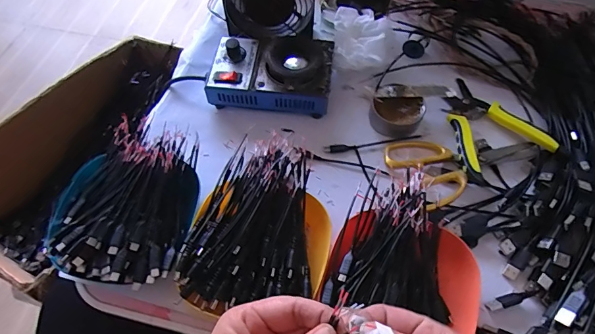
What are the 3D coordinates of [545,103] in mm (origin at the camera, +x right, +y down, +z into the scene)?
(304, -78, 485)

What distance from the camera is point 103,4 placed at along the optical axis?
1.388m

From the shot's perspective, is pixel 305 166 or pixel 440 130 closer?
pixel 305 166

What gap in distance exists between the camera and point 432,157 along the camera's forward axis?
17.96 inches

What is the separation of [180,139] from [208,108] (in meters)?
0.089

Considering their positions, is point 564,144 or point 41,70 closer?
point 564,144

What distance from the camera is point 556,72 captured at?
19.86 inches

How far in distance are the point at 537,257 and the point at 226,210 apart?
312mm

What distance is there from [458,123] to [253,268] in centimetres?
29.3

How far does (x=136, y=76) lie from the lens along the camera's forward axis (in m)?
0.769

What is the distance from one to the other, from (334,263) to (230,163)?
0.504 feet

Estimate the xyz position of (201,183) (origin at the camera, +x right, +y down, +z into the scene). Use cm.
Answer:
(-10.3, 1.7, 42.1)

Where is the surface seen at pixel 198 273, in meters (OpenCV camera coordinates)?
(-0.090, 0.096, 0.358)

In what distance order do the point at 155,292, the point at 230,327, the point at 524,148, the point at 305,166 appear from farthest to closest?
the point at 524,148 → the point at 305,166 → the point at 155,292 → the point at 230,327

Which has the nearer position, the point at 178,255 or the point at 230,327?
the point at 230,327

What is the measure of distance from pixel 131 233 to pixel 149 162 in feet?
0.255

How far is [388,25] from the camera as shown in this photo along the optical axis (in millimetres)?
509

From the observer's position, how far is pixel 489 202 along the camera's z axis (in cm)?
42.9

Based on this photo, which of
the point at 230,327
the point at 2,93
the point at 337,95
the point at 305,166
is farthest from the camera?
the point at 2,93

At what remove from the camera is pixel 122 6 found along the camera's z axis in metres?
1.323

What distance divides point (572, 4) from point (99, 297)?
74.0 cm

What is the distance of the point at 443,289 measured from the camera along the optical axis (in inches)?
14.93

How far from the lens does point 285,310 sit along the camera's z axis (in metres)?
0.251
